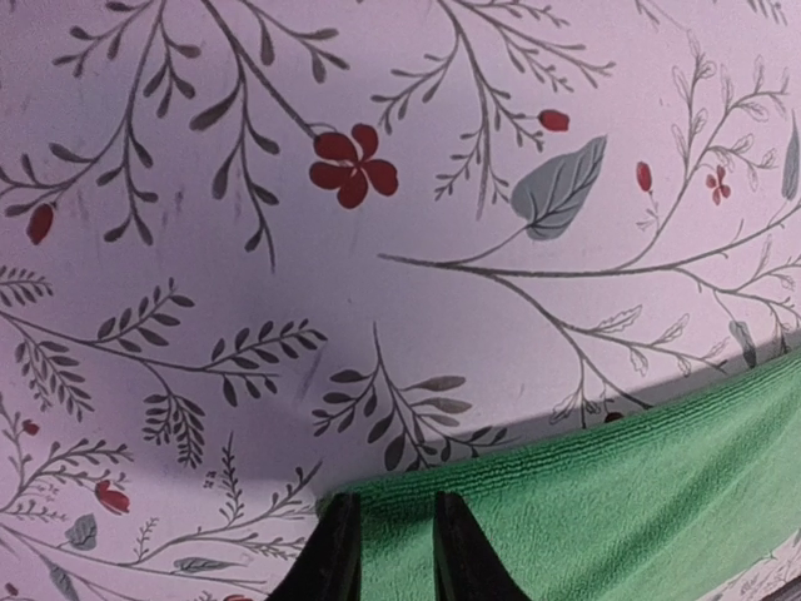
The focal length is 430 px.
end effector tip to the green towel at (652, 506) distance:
9 cm
